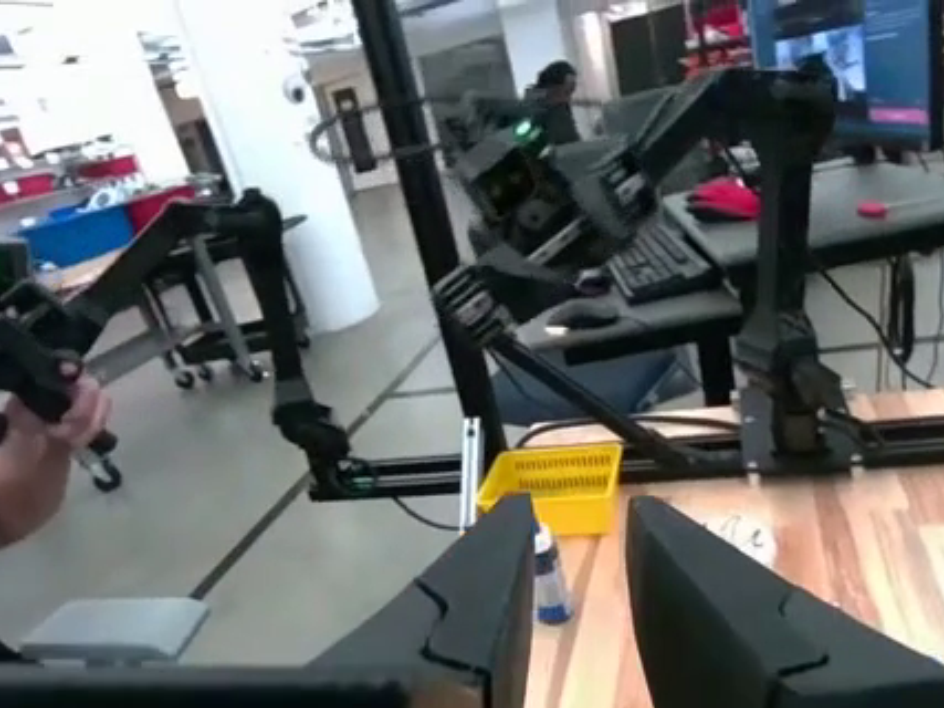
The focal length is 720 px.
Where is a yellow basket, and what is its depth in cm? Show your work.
Location: (569, 476)
Opposite edges: (480, 488), (615, 488)
Size in the image = 615 − 480 = 135 px
Actual size ≈ 15.6 cm
Distance = focal length × actual size ÷ size in the image = 720 × 15.6 ÷ 135 = 83.2 cm
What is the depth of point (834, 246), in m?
1.106
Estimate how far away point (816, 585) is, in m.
0.642
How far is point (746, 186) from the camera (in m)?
1.413
